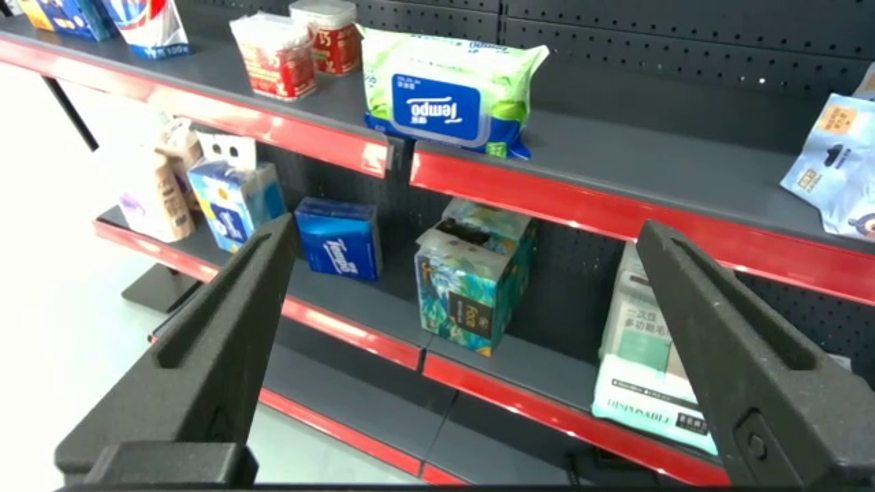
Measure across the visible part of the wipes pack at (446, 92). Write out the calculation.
Physical size ~ 17.0 cm
Edge pixels: (366, 84), (527, 102)
Size in the image = sqrt((527 - 366)**2 + (102 - 84)**2) = 162 px
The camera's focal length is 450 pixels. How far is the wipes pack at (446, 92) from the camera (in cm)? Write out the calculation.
Distance = focal length * physical size / size in the image = 450 * 17.0 / 162 = 47.2 cm
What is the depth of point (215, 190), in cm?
85.8
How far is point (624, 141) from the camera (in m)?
0.498
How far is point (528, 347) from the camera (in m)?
0.776
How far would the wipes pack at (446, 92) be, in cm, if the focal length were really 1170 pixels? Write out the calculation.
Distance = focal length * physical size / size in the image = 1170 * 17.0 / 162 = 122.8 cm
